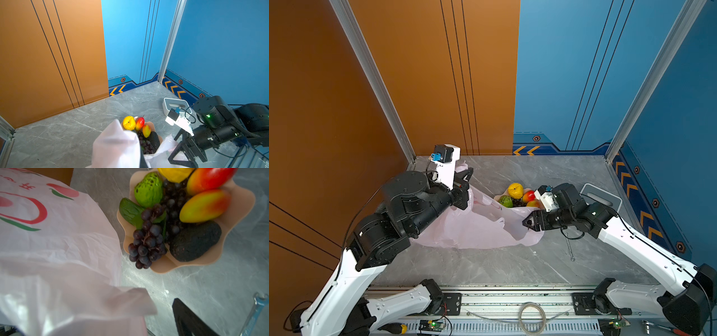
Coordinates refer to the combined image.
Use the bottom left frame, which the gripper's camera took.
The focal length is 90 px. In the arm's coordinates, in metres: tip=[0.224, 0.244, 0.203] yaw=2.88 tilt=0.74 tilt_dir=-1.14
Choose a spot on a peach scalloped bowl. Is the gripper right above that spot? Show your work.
Peach scalloped bowl: at (164, 268)
Where the gripper would land: (164, 273)
Error right in the picture ≈ 0.009 m
Error up in the picture ≈ 0.020 m
Picture right, in the arm's axes = (cos(yaw), sin(yaw)) = (cos(2.88), sin(2.88)) = (-0.966, 0.259)
Picture up, in the arm's axes = (-sin(yaw), cos(yaw)) = (-0.259, -0.966)
Move = error right · picture right + error up · picture up = 0.009 · (-0.966, 0.259) + 0.020 · (-0.259, -0.966) = (-0.014, -0.017) m
Target = tip + move = (0.224, 0.244) + (-0.014, -0.017) = (0.210, 0.227) m
Length of the move = √((-0.014)² + (-0.017)²) = 0.022 m
Lined up (within 0.02 m)? 0.022 ≥ 0.02, so no
